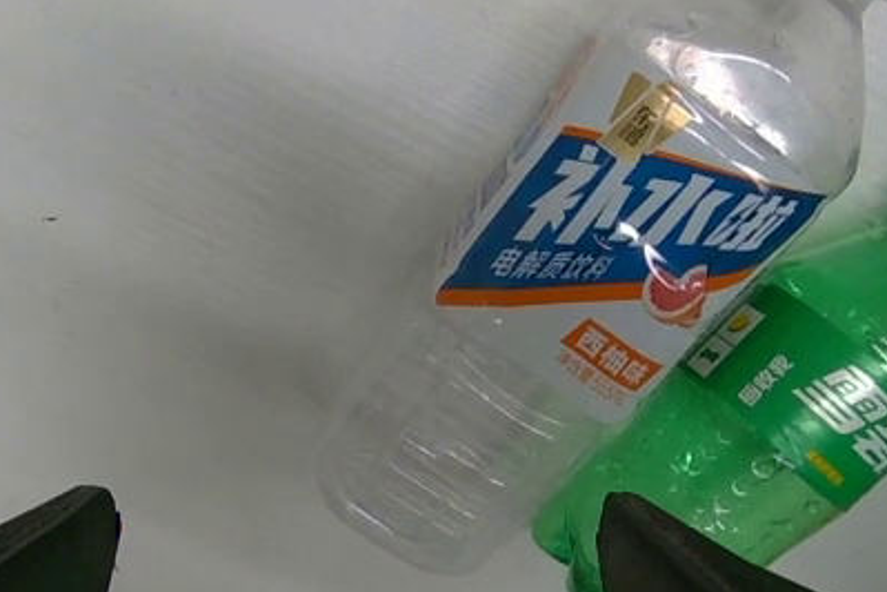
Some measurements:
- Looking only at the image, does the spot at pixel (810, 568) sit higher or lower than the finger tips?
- Lower.
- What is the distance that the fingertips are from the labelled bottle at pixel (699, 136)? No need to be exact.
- 11cm.
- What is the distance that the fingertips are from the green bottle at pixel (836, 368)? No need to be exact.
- 13cm.
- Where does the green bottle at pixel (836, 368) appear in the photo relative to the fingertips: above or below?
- Above.
